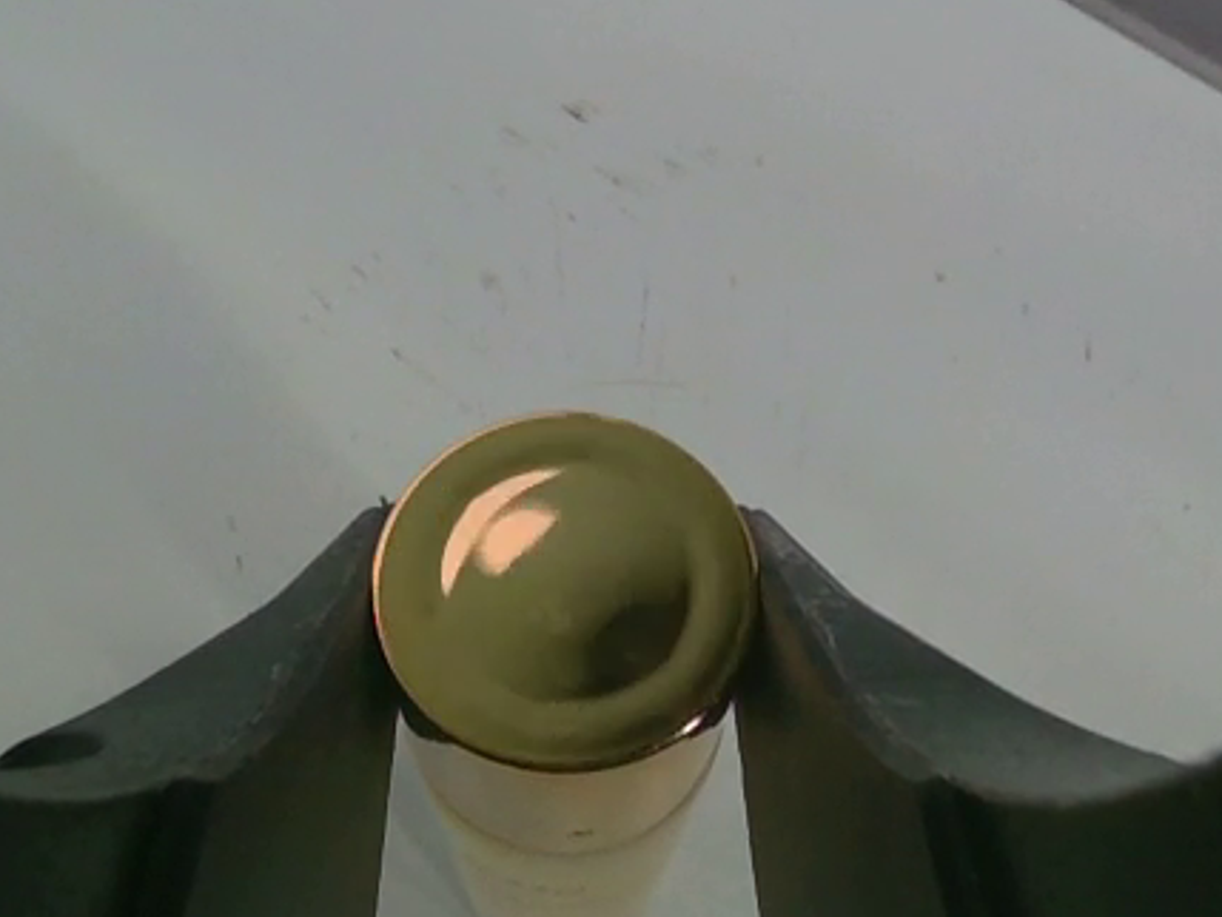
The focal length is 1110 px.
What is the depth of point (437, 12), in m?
0.375
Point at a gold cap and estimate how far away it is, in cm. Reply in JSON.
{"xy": [568, 559], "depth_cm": 10.3}
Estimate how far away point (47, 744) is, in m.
0.076
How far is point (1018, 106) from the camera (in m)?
0.375
